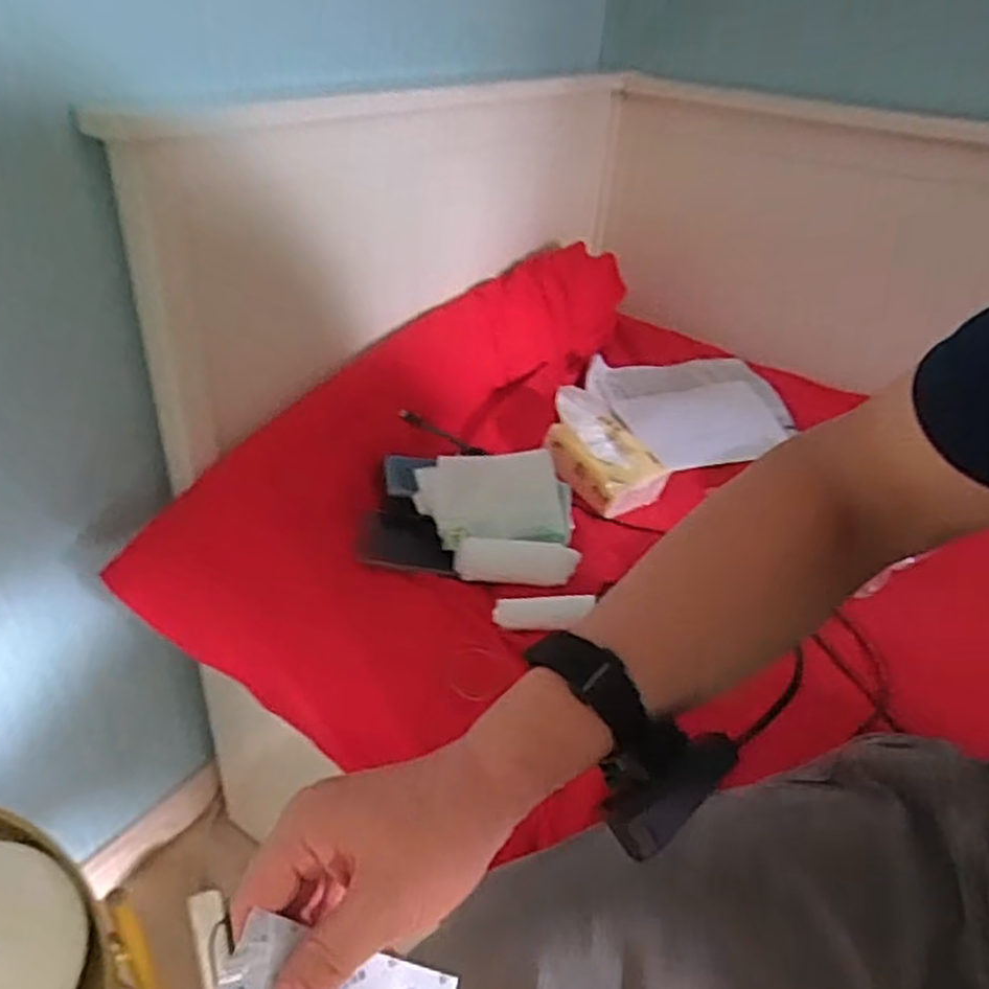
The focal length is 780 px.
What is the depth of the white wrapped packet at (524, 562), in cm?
78.6
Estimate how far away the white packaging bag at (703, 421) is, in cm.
107.6
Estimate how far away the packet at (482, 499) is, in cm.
80.3
